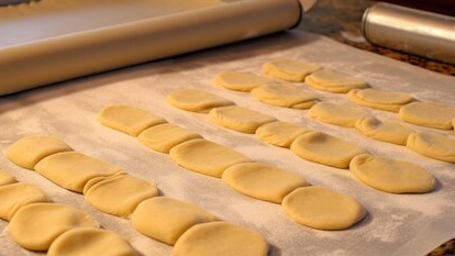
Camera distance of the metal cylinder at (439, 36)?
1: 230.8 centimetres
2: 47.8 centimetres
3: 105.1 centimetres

3

